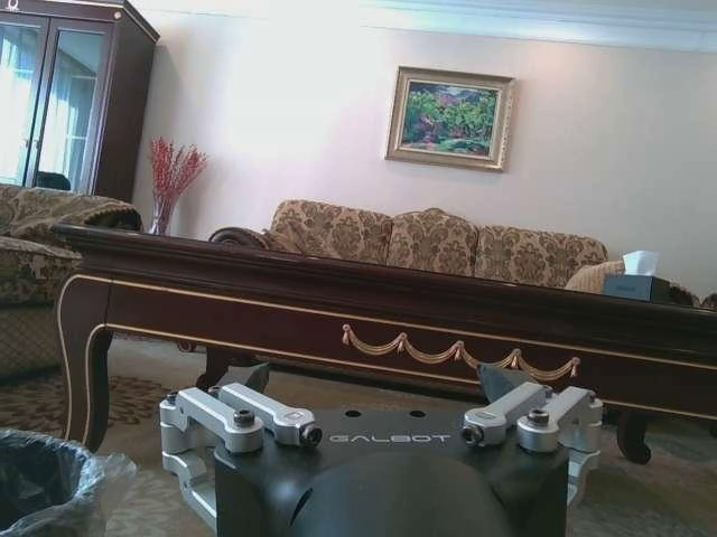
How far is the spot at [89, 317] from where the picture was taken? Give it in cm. Close to 90.8 centimeters.
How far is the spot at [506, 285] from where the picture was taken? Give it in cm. Close to 79.6 centimeters.
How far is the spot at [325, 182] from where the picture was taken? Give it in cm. Close to 304.5 centimeters.
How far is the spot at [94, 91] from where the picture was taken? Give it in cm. Close to 279.4 centimeters.
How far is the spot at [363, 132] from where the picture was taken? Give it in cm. Close to 303.4 centimeters.
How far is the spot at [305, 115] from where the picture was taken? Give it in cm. Close to 307.8 centimeters.
